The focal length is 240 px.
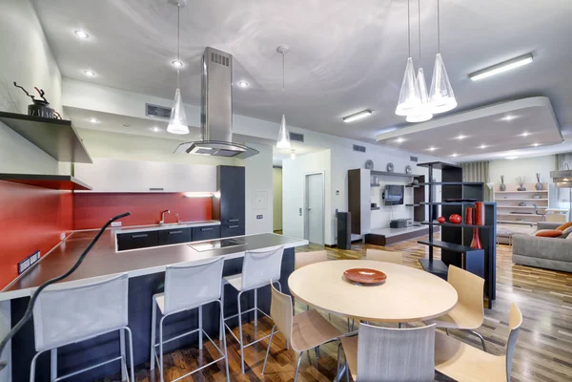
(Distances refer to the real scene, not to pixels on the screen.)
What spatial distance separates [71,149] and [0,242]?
0.98 meters

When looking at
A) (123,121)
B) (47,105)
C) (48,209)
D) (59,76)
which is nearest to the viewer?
(47,105)

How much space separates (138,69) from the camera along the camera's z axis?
297cm

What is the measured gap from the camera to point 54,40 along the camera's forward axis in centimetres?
241

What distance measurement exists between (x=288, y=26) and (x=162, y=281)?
265 centimetres

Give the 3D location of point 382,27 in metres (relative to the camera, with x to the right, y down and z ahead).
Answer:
(0.92, -1.56, 2.30)

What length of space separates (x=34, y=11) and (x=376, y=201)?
25.7 ft

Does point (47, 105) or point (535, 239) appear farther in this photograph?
point (535, 239)

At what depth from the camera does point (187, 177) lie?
454cm

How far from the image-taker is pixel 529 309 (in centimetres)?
302

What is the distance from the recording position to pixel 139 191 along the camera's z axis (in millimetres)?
4102

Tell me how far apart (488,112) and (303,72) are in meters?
3.22

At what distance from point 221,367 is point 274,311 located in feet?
2.77

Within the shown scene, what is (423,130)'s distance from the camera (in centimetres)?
483

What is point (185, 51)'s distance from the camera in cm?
266

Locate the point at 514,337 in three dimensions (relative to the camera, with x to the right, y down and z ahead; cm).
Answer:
(118, 76, 125)

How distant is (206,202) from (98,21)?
11.2 feet

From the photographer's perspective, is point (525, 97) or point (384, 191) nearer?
point (525, 97)

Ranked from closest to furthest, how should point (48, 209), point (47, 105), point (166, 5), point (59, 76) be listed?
point (47, 105), point (166, 5), point (48, 209), point (59, 76)

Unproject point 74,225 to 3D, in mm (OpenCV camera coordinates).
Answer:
(-3351, 552, 3830)

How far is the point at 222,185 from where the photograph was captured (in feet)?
15.5

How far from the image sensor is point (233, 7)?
2064 mm

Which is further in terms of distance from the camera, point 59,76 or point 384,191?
point 384,191
